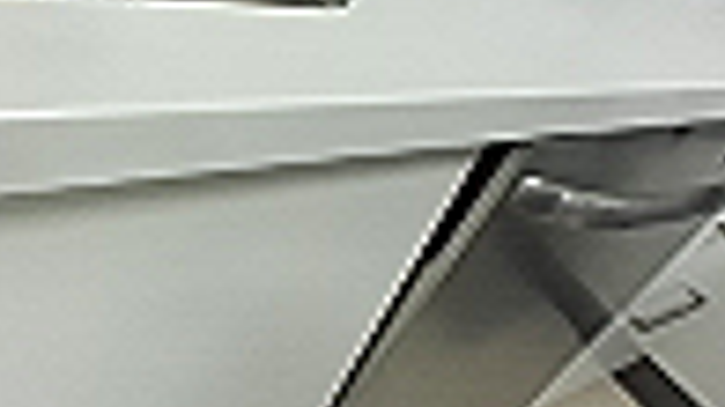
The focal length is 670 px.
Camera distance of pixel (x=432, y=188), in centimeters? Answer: Roughly 52.4 cm from the viewpoint.
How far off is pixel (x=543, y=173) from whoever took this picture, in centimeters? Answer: Its depth is about 56.5 cm.
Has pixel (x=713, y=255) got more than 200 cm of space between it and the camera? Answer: nope
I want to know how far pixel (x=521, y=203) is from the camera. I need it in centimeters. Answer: The depth is 57.1 cm.
